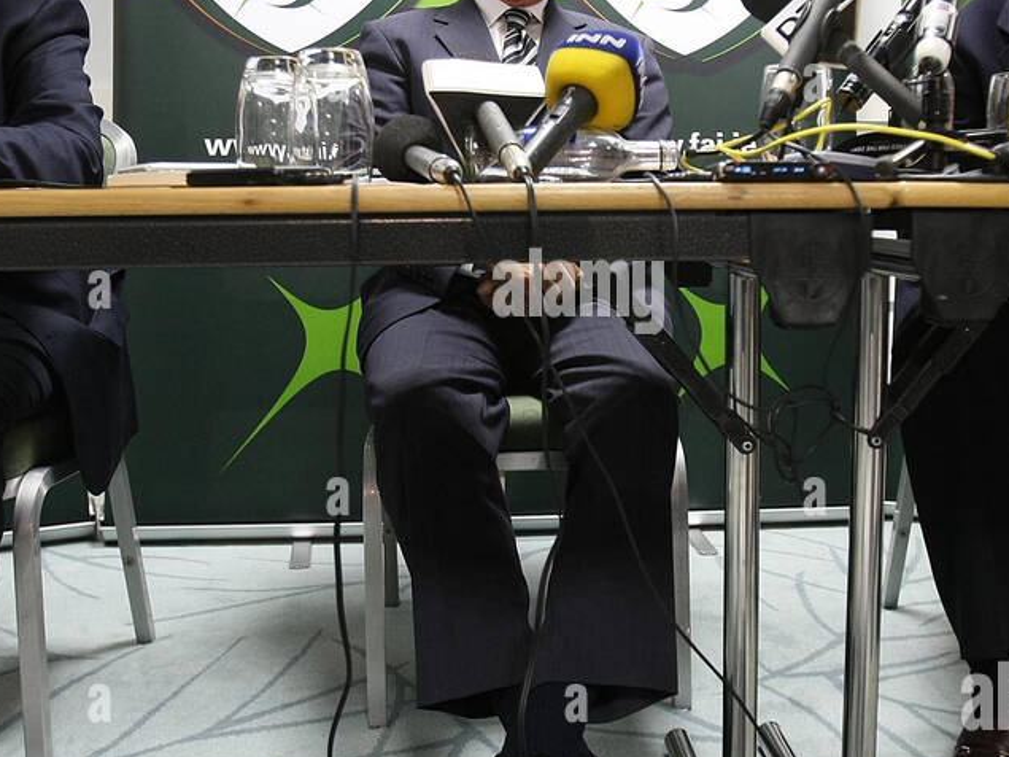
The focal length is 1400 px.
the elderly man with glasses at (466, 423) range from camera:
145 centimeters
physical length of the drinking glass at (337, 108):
12 centimeters
